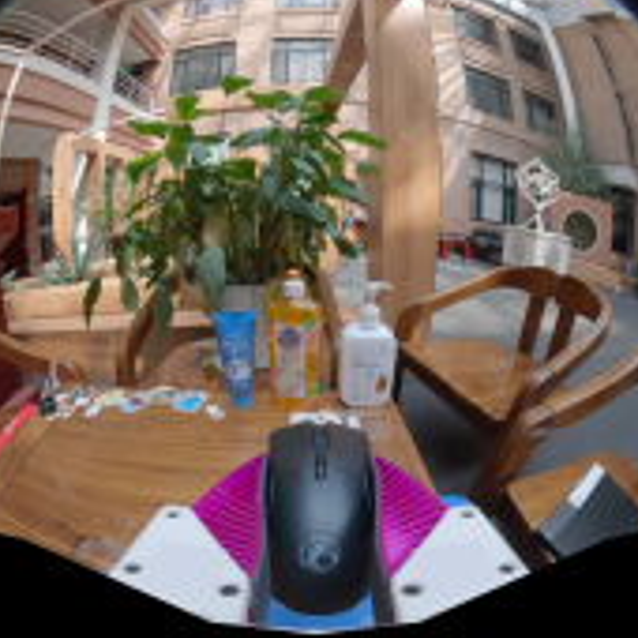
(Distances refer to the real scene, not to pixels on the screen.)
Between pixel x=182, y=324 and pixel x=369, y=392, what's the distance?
About 118.6 centimetres
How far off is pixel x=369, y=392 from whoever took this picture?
About 51.1 centimetres
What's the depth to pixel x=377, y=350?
About 49.1 centimetres
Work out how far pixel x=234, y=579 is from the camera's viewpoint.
About 5.8 centimetres
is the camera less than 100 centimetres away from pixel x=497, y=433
Yep
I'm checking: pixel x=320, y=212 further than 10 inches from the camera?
Yep
